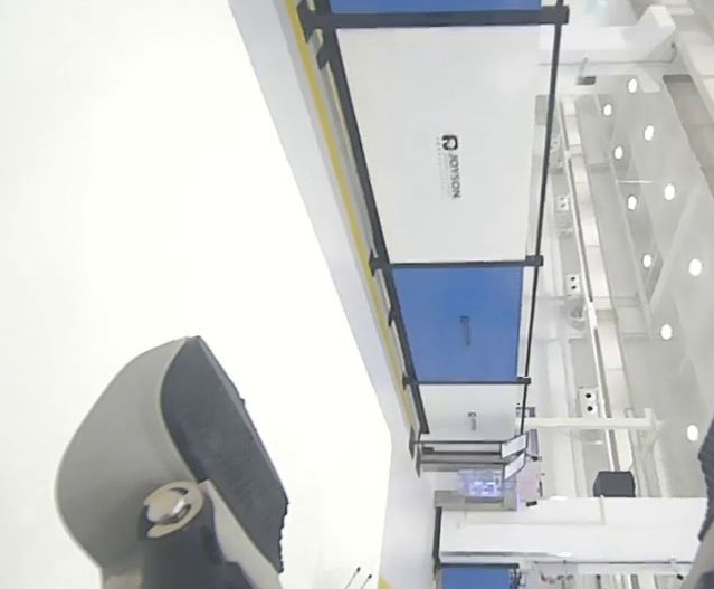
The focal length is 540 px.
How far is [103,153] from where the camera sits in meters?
0.32

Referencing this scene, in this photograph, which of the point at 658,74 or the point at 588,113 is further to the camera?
the point at 588,113

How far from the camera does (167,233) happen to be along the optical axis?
366 mm

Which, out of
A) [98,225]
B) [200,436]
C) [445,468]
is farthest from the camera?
[445,468]

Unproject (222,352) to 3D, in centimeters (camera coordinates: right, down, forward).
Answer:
(-10.0, 4.7, 42.2)

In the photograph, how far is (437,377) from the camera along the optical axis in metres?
3.83

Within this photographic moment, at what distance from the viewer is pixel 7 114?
0.26 meters

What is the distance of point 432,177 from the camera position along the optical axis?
2632 millimetres

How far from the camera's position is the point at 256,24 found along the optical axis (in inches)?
76.73

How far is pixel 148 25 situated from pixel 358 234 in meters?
2.62

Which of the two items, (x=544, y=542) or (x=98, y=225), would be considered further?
(x=544, y=542)

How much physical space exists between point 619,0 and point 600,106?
3.666ft

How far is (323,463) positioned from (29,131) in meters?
0.47

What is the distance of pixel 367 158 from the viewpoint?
267.7cm

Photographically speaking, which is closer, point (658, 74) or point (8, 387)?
point (8, 387)

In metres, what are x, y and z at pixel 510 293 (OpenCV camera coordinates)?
(0.942, -0.010, 3.016)

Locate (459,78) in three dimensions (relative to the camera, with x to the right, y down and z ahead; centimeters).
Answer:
(46.0, -94.6, 226.8)

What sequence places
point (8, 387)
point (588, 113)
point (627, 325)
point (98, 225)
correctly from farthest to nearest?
1. point (588, 113)
2. point (627, 325)
3. point (98, 225)
4. point (8, 387)

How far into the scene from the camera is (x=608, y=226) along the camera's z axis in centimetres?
558.5

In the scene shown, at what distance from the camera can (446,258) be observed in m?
2.99

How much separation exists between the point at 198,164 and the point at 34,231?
15.1 cm

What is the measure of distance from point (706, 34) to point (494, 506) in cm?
506.7
